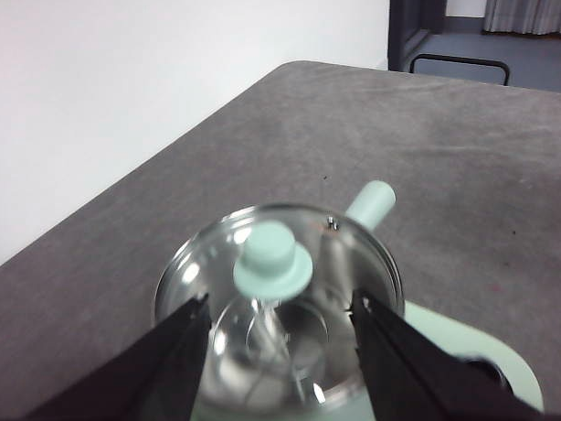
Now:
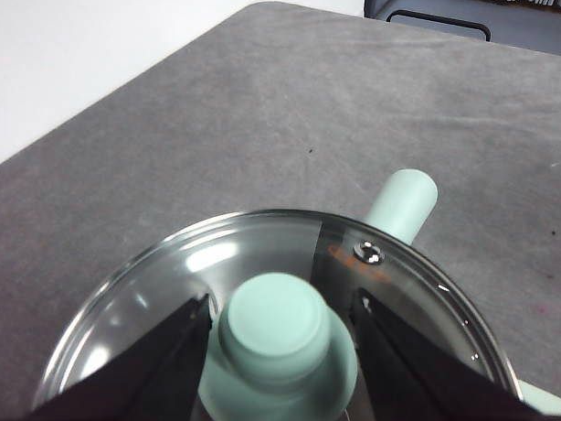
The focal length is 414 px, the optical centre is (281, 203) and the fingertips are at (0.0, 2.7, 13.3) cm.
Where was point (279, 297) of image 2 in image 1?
[273, 234]
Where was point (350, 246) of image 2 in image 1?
[322, 221]
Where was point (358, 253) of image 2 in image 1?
[326, 225]
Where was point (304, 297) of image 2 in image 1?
[284, 234]
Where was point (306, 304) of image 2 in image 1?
[285, 236]
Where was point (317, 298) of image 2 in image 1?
[291, 234]
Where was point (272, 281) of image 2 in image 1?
[270, 227]
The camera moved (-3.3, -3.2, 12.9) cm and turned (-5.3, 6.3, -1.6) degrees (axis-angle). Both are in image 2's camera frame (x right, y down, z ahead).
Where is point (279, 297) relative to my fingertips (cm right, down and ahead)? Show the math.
Same point in image 1: (273, 234)
Lens distortion: small
With the camera's turn undone = (273, 234) rotated by (5.3, -6.3, 1.6) degrees = (227, 195)
Shift in y = 195 - 297 = -102 px
Pixels from centre = 195 - 203 = -8 px
Depth = (focal length * move down - pixels from centre * move ahead) / shift = (414 * (-3.2) - (-8) * 12.9) / (-102) = (-1324.8 - (-103.2)) / (-102) = -1221.6 / (-102) = 12.0 cm
Right of the camera = (x - centre x) * depth / focal length = (279 - 281) * 12.0 / 414 = -0.1 cm
Down from the camera = (y - centre y) * depth / focal length = (297 - 203) * 12.0 / 414 = 2.7 cm
From the fingertips = (right, down, depth) - fingertips = (-0.1, 2.7, 12.0) - (0.0, 2.7, 13.3) = (-0.1, 0.0, -1.3) cm
Is that point where the fingertips would close? yes
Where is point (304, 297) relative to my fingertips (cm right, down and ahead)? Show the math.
Same point in image 1: (284, 234)
Lens distortion: small
With the camera's turn undone = (284, 234) rotated by (5.3, -6.3, 1.6) degrees = (238, 195)
Shift in y = 195 - 297 = -102 px
Pixels from centre = 195 - 203 = -8 px
Depth = (focal length * move down - pixels from centre * move ahead) / shift = (414 * (-3.2) - (-8) * 12.9) / (-102) = (-1324.8 - (-103.2)) / (-102) = -1221.6 / (-102) = 12.0 cm
Right of the camera = (x - centre x) * depth / focal length = (304 - 281) * 12.0 / 414 = 0.7 cm
Down from the camera = (y - centre y) * depth / focal length = (297 - 203) * 12.0 / 414 = 2.7 cm
From the fingertips = (right, down, depth) - fingertips = (0.7, 2.7, 12.0) - (0.0, 2.7, 13.3) = (0.7, 0.0, -1.3) cm
Is that point where the fingertips would close? yes
